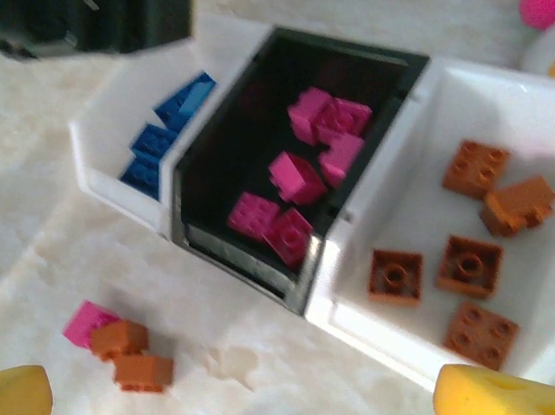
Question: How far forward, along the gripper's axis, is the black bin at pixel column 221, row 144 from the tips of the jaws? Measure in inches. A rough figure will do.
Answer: Approximately 9 in.

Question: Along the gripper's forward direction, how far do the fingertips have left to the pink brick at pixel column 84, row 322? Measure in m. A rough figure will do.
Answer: That'd be 0.18 m.

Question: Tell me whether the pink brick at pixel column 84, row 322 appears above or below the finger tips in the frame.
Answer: The pink brick at pixel column 84, row 322 appears above the finger tips in the frame.

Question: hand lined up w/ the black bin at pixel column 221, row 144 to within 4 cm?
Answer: Yes.

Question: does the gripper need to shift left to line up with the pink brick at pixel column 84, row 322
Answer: Yes.

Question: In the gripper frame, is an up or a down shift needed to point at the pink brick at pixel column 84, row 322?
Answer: The gripper should go down.

